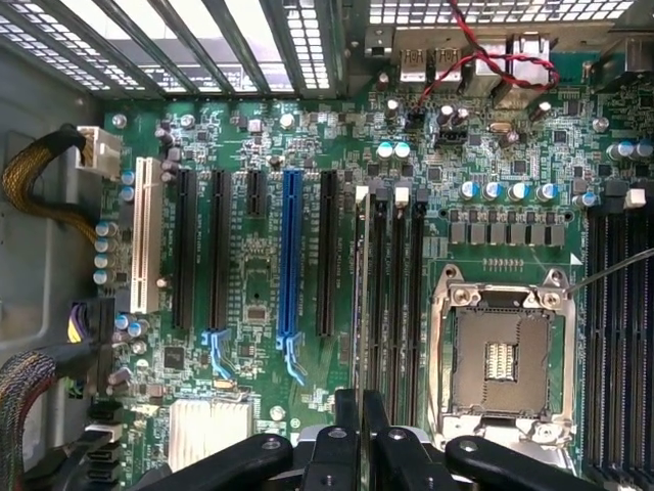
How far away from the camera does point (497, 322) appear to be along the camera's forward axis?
0.711ft

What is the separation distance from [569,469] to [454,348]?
0.255ft

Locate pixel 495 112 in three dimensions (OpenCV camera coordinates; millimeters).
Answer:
(93, -76, 220)

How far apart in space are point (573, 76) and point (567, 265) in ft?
0.33

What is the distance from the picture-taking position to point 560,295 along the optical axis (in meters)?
0.21

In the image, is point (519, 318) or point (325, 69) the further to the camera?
point (519, 318)

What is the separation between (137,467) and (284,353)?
0.11 metres

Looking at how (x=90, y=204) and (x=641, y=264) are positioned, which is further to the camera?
(x=90, y=204)

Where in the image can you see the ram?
(360, 297)

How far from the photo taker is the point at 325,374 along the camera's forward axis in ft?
0.74

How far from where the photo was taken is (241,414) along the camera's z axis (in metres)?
0.22

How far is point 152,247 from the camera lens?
0.22 metres

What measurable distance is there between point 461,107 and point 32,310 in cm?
24.3

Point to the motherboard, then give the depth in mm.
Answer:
(257, 308), 229 mm

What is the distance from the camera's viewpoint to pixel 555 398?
214mm

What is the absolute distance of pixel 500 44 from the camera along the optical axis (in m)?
0.19

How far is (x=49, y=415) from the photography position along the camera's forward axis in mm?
217

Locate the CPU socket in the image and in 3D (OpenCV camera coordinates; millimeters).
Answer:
(501, 358), at (95, 59, 217)

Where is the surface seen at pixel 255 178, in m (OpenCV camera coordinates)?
(-0.039, -0.040, 0.222)

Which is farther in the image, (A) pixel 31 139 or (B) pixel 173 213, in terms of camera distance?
(B) pixel 173 213
